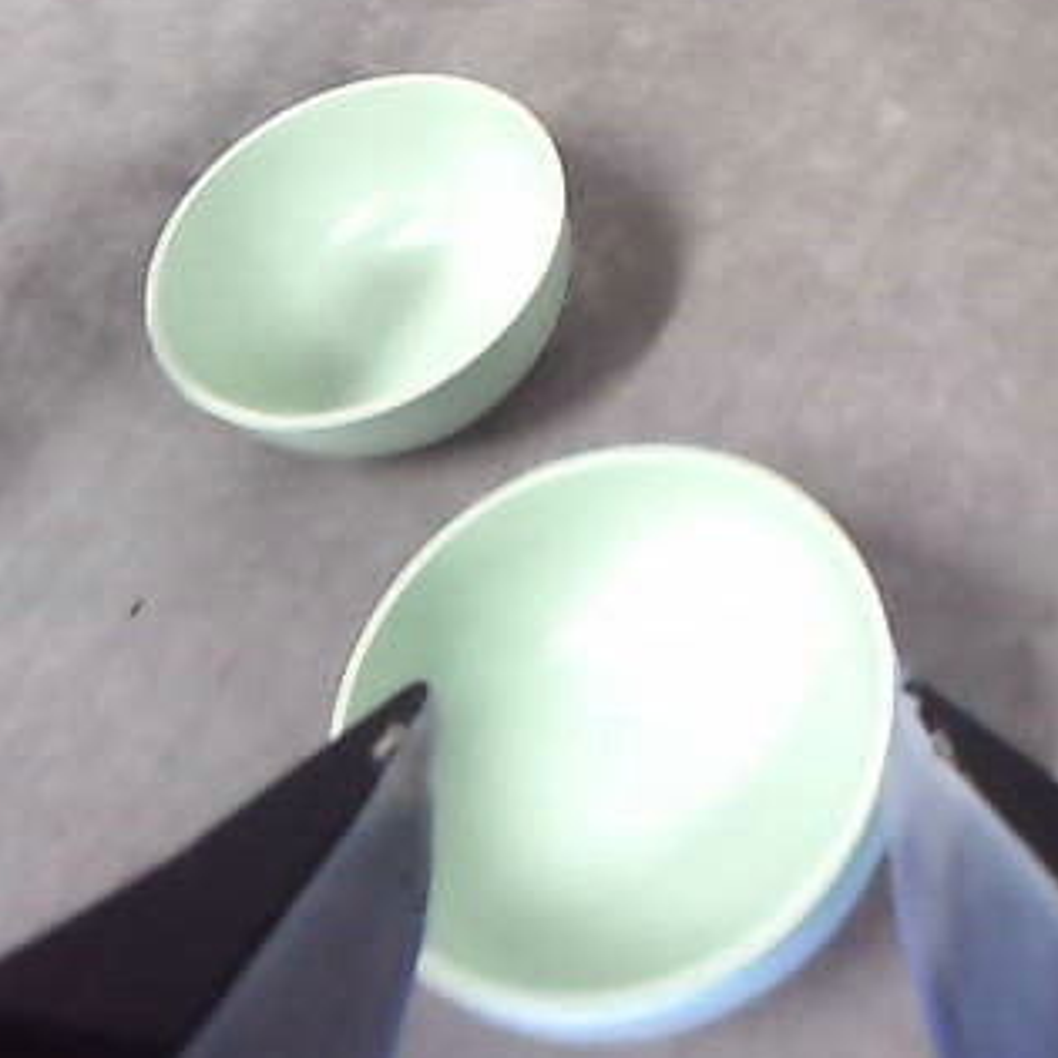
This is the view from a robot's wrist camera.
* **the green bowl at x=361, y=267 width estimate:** 134 millimetres
